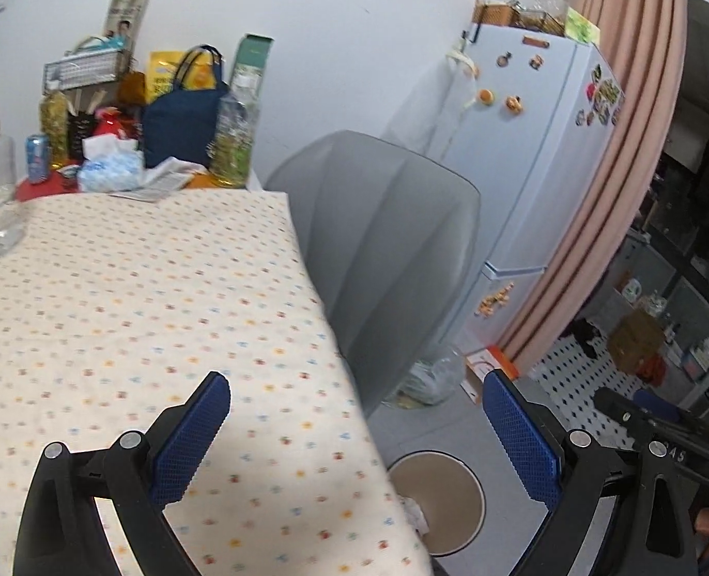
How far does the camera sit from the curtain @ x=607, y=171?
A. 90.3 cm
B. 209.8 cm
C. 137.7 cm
A
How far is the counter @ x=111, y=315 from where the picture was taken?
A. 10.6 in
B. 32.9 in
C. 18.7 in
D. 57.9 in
A
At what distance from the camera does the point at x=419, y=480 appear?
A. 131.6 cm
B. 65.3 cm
B
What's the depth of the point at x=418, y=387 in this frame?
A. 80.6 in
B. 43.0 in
B
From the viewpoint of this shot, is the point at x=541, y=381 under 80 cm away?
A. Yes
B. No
B
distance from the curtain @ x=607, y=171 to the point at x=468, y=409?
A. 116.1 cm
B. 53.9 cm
A
